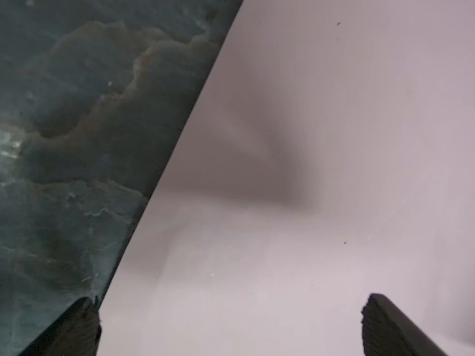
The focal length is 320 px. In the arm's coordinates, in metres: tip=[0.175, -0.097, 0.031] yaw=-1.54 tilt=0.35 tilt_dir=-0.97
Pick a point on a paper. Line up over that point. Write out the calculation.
Paper: pixel (459, 45)
Where the gripper would land: (208, 268)
Gap right in the picture ≈ 0.090 m
Gap up in the picture ≈ 0.071 m
Picture right, in the arm's axes = (cos(yaw), sin(yaw)) = (cos(-1.54), sin(-1.54)) = (0.031, -1.000)
Picture up, in the arm's axes = (-sin(yaw), cos(yaw)) = (1.000, 0.031)
Move = gap right * picture right + gap up * picture up = 0.090 * (0.031, -1.000) + 0.071 * (1.000, 0.031) = (0.074, -0.088) m
New position = tip + move = (0.175, -0.097) + (0.074, -0.088) = (0.249, -0.185) m
Length of the move = sqrt(0.074^2 + (-0.088)^2) = 0.115 m
Lined up before the move (within 0.02 m)? 0.115 >= 0.02, so no
